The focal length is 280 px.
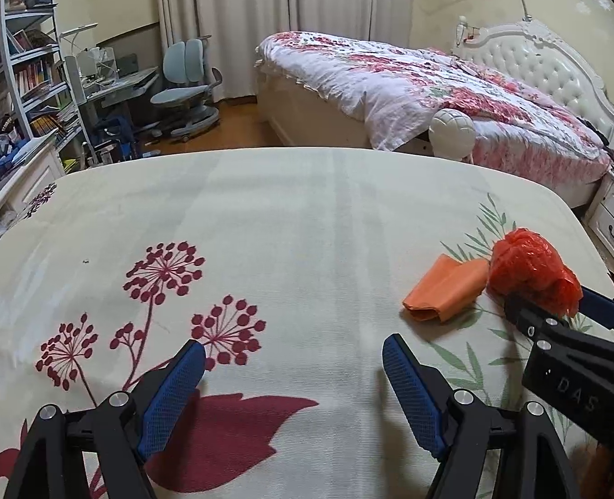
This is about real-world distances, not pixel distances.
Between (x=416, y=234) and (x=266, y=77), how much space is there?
5.796 ft

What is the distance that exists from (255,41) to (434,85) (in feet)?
7.54

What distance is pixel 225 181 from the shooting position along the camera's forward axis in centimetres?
24.1

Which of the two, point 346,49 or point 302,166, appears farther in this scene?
point 346,49

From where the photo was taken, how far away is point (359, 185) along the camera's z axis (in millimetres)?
236

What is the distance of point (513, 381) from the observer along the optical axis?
0.11 meters

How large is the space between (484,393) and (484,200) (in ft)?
0.62

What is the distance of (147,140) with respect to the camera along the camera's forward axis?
6.426ft

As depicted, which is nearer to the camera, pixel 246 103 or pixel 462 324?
pixel 462 324

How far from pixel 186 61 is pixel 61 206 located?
87.20 inches

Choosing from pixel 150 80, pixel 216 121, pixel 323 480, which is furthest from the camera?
pixel 216 121

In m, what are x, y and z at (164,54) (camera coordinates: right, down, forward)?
(-1.230, -1.792, 1.810)

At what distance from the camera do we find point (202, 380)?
118mm

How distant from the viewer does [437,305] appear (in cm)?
12.9

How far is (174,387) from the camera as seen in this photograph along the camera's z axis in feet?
0.27

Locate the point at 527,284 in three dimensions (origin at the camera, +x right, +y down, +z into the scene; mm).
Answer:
(135, 18, 130)

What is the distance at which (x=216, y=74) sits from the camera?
1850mm
